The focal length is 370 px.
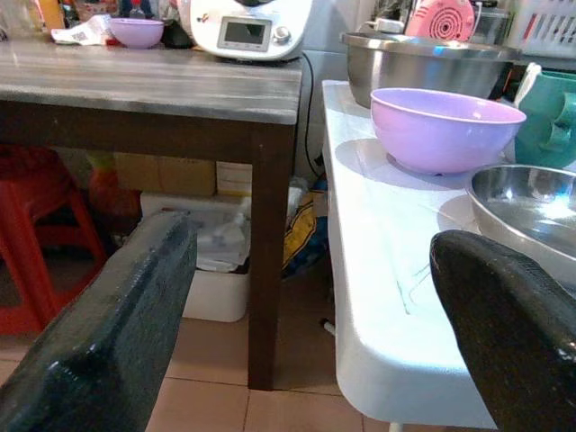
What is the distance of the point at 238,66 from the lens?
810mm

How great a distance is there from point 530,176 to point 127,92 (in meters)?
0.528

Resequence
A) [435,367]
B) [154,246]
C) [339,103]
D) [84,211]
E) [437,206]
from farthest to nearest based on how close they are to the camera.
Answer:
1. [84,211]
2. [339,103]
3. [437,206]
4. [435,367]
5. [154,246]

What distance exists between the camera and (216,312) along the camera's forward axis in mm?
1030

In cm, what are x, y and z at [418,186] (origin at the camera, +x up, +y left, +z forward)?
(2.7, -11.8, 33.4)

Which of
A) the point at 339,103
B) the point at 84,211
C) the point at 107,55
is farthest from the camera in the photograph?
the point at 84,211

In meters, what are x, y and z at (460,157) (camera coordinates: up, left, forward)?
(0.051, -0.149, 0.318)

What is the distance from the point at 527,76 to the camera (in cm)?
38.7

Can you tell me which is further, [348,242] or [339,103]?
[339,103]

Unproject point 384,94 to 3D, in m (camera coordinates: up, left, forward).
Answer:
(0.132, -0.103, 0.395)

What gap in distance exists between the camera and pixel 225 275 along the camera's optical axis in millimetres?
937

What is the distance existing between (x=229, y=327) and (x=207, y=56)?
28.87 inches

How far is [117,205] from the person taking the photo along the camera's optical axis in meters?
1.131

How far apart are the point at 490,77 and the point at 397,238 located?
0.398m

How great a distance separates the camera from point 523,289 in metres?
0.068

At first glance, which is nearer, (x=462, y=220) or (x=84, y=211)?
(x=462, y=220)

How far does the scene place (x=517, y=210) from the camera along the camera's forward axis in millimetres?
293

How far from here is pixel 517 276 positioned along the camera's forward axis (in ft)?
0.232

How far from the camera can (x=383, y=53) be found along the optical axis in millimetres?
513

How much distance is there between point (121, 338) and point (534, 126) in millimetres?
430

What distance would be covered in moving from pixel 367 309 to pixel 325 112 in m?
0.414

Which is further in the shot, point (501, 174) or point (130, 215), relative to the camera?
point (130, 215)

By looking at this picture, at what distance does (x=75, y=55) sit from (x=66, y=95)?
1.177 feet
